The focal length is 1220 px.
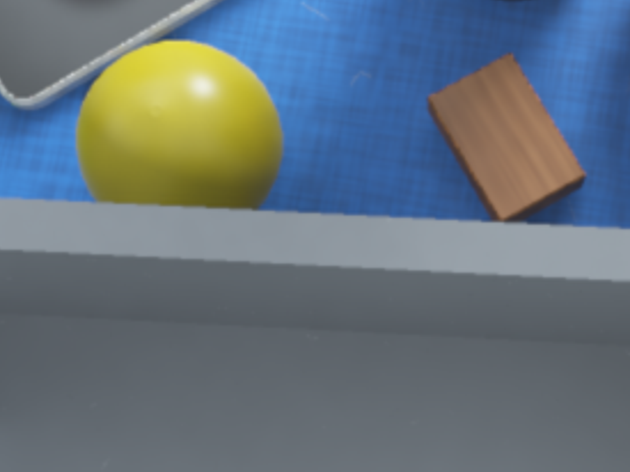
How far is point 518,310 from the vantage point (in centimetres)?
35.4

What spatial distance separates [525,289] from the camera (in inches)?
12.62

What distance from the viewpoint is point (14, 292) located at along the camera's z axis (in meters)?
0.388

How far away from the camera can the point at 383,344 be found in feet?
1.378

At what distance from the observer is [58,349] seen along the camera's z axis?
0.434 metres

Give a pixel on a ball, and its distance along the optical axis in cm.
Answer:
(179, 131), 37.9 cm

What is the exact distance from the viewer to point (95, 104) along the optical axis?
1.286ft

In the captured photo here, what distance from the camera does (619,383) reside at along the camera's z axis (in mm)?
407
